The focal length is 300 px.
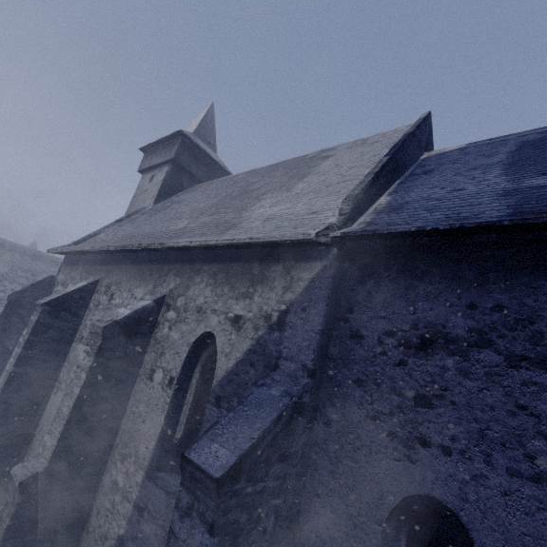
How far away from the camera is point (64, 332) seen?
31.1 ft

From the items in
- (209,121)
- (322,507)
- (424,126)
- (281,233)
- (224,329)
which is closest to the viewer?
(322,507)

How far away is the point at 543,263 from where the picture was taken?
11.4 ft

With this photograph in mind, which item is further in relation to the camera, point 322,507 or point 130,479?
point 130,479

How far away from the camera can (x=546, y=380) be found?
10.4 feet

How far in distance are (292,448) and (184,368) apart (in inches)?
114

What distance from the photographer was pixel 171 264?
304 inches

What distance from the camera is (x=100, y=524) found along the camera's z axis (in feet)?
19.5

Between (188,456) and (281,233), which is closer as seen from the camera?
(188,456)

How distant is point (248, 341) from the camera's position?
17.3ft

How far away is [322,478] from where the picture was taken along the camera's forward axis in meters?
4.15

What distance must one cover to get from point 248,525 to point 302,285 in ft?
10.3

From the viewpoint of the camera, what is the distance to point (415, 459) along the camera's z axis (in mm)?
3607

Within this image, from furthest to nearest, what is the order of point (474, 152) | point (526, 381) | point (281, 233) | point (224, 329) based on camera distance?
point (474, 152)
point (224, 329)
point (281, 233)
point (526, 381)

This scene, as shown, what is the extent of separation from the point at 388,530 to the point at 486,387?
6.75 ft

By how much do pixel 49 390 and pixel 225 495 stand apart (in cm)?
869

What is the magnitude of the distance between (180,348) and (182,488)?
121 inches

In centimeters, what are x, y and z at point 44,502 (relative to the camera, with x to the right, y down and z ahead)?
(-416, 414, 564)

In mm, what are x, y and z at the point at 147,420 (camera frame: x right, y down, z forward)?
(-2504, 2926, 6151)

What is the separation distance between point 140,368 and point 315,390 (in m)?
4.41

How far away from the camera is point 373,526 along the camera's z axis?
3.64 m

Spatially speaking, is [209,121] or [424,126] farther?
[209,121]

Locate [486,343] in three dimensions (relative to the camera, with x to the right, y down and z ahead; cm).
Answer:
(246, 81, 356)
